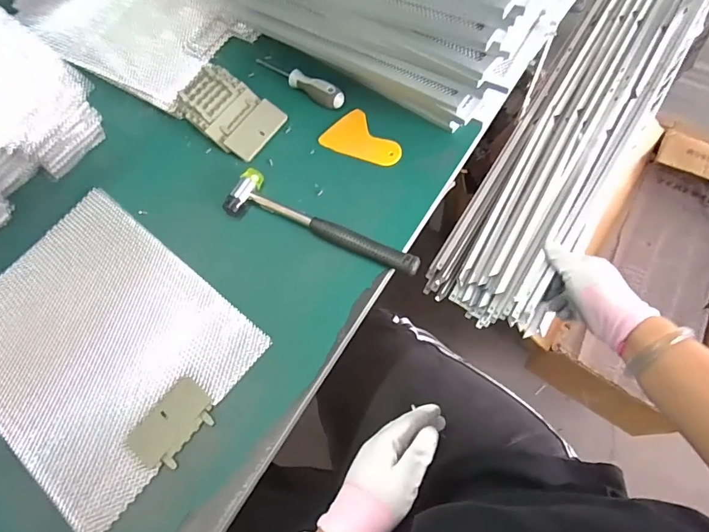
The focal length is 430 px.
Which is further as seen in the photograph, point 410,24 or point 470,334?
point 470,334

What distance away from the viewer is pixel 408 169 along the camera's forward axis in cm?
53.4

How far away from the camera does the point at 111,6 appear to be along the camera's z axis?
649 millimetres

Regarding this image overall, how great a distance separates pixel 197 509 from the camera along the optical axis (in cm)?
41.7

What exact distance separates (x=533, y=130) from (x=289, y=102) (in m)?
0.414

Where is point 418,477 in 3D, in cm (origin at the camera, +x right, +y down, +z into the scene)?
(5.9, 19.5, 40.0)

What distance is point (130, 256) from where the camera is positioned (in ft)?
1.726

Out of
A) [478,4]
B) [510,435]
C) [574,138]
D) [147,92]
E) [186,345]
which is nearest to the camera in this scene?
[478,4]

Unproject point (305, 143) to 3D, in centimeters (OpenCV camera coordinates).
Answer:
(-6.4, -16.1, 56.6)

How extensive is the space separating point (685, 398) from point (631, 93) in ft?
1.784

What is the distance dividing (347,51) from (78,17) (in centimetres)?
44.3

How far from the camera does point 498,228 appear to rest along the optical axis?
673mm

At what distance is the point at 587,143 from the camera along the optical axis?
27.53 inches

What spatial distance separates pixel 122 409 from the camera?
45.2cm

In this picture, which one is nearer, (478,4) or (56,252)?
(478,4)

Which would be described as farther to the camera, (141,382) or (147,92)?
(147,92)

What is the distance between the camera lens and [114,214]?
0.551 meters

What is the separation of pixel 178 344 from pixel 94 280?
0.140 metres

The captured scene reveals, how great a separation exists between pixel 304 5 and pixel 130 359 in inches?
17.23

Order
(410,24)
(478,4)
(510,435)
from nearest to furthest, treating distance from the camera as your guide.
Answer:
(478,4) < (410,24) < (510,435)

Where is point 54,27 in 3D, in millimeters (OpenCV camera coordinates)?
(-436, -347, 626)

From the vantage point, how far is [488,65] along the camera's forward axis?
403 millimetres

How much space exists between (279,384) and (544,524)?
273 mm
